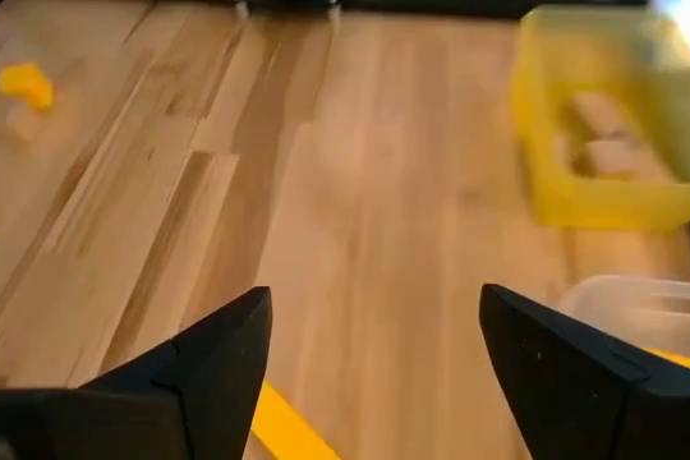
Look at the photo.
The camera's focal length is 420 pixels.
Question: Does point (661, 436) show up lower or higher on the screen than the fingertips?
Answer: lower

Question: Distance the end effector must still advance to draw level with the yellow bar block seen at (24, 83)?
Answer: about 30.5 centimeters

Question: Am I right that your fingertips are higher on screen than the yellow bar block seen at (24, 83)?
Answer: no

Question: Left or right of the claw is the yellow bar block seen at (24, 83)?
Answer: left

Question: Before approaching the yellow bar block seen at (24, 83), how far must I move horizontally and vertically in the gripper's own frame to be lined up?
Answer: left 30.3 centimeters, up 5.0 centimeters

